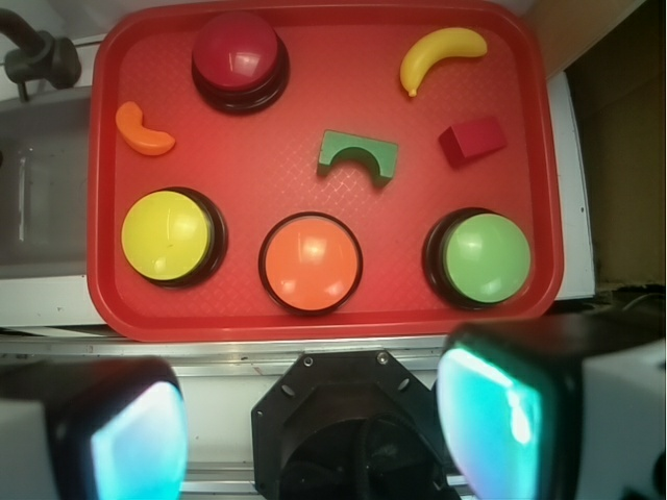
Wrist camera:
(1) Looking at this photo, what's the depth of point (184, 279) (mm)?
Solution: 283 millimetres
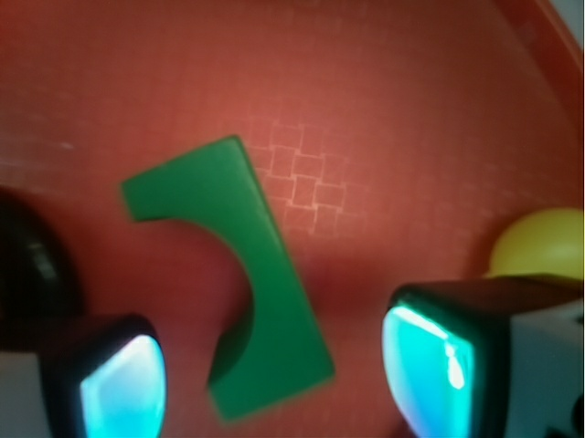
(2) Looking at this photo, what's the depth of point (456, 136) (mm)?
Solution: 102 millimetres
